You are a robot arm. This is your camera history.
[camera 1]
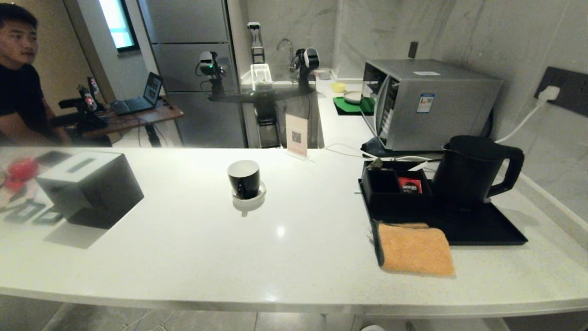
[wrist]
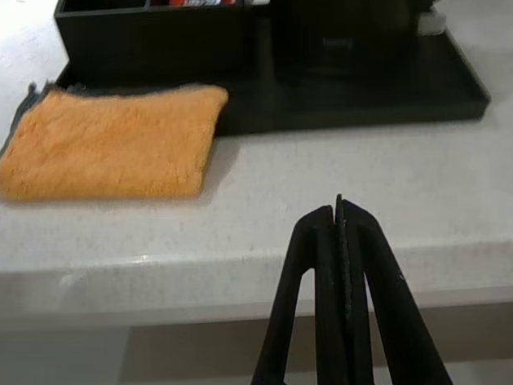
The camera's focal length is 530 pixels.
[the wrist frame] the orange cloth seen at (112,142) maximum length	14.9 centimeters.
